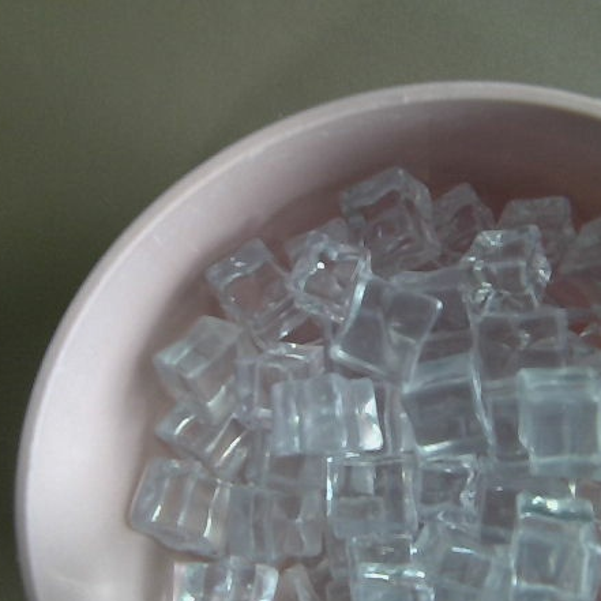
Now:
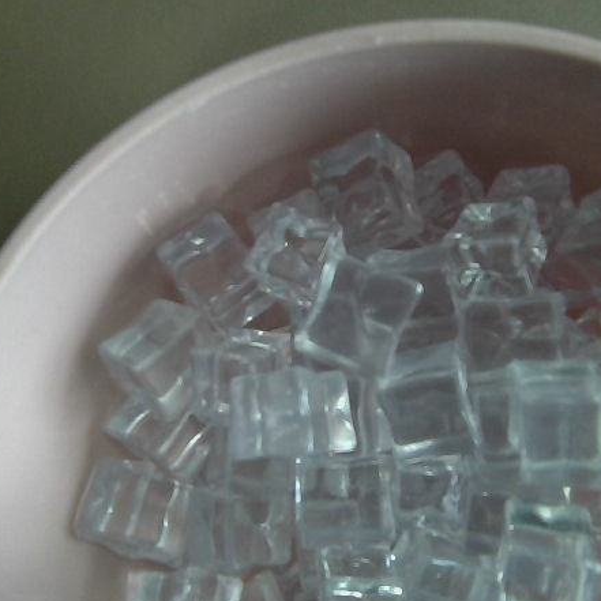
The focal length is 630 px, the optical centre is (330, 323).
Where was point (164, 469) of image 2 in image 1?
[209, 468]
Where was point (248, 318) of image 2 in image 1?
[284, 332]
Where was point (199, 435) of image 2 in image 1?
[239, 438]
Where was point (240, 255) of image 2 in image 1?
[278, 276]
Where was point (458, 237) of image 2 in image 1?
[472, 260]
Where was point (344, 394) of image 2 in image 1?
[371, 399]
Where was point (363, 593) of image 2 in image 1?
[390, 576]
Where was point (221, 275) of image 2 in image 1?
[260, 295]
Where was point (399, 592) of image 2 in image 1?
[422, 575]
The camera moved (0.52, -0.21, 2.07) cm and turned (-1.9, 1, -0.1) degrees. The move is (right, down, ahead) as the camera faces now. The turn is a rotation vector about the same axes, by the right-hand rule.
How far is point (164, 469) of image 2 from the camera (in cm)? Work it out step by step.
Same point in image 1: (209, 468)
Lens distortion: small
Corrected for the turn = (209, 468) rotated by (1.9, -1, 0.1) degrees = (198, 446)
Shift in x = 198 − 164 = 34 px
Pixels from centre = 198 − 330 = -132 px
Depth = (focal length × move right − pixels from centre × move ahead) ÷ shift = (630 × 0.52 − (-132) × 2.07) ÷ 34 = (327.6 − (-273.24)) ÷ 34 = 600.84 ÷ 34 = 17.7 cm
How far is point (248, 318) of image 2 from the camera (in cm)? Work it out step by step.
Same point in image 1: (284, 332)
Lens distortion: small
Corrected for the turn = (284, 332) rotated by (1.9, -1, 0.1) degrees = (273, 311)
Shift in x = 273 − 248 = 25 px
Pixels from centre = 273 − 330 = -57 px
Depth = (focal length × move right − pixels from centre × move ahead) ÷ shift = (630 × 0.52 − (-57) × 2.07) ÷ 25 = (327.6 − (-117.99)) ÷ 25 = 445.59 ÷ 25 = 17.8 cm
